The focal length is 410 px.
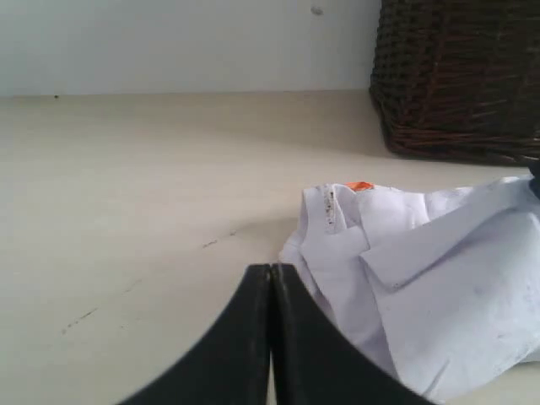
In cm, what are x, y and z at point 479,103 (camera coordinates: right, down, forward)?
(23.5, -9.0, 46.6)

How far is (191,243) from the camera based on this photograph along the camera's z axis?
0.386 metres

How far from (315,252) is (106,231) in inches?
7.91

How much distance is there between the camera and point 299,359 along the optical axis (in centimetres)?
7.1

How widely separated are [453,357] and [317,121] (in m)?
0.394

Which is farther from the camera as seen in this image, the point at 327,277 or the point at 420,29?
the point at 420,29

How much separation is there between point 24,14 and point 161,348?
1.719 ft

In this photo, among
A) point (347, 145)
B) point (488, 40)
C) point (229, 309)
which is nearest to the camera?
point (229, 309)

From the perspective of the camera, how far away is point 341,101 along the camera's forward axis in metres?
0.655

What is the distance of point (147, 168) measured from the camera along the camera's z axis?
0.491 meters

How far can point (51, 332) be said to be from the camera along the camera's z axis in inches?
12.12

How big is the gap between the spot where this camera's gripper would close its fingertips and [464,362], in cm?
19.5

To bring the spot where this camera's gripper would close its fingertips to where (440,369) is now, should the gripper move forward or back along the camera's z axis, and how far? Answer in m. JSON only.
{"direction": "forward", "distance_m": 0.134}

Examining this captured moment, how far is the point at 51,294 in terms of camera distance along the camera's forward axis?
1.105ft

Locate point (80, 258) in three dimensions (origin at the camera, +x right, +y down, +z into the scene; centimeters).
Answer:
(-16.6, 6.6, 36.9)

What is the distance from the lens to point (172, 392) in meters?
0.061

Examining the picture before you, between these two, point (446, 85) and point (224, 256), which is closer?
point (224, 256)

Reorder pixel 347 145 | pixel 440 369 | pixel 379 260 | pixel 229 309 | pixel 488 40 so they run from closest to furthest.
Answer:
pixel 229 309 → pixel 440 369 → pixel 379 260 → pixel 488 40 → pixel 347 145

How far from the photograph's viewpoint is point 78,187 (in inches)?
17.97

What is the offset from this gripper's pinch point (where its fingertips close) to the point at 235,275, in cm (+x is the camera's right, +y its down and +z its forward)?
(-3.0, 4.6, 23.5)

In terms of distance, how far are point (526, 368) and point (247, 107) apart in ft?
1.547

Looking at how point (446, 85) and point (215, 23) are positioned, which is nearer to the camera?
point (446, 85)

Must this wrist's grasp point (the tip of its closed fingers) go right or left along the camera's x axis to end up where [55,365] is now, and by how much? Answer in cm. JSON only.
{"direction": "left", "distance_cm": 14.7}

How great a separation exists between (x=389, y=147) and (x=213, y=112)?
0.843 feet

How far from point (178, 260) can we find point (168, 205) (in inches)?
3.24

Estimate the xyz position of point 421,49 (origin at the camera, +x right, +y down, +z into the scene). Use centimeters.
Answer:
(16.4, -14.4, 44.8)

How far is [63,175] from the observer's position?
18.73 inches
